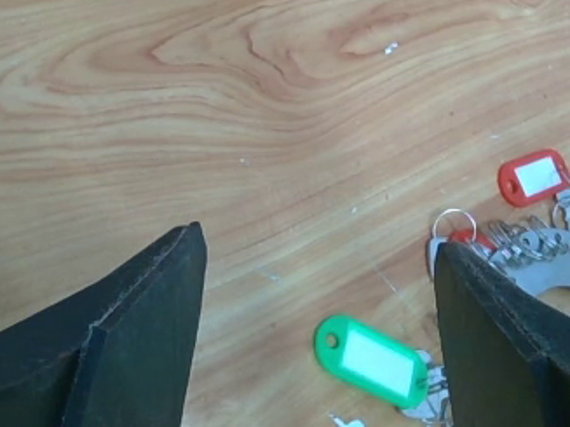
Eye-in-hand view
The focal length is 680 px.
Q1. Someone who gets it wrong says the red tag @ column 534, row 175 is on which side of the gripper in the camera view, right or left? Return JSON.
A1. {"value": "left"}

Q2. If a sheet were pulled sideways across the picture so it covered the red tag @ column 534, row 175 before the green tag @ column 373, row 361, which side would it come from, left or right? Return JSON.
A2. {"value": "right"}

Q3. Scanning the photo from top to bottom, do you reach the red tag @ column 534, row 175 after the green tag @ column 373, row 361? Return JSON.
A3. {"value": "no"}

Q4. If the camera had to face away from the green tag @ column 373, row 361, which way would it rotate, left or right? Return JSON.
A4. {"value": "left"}

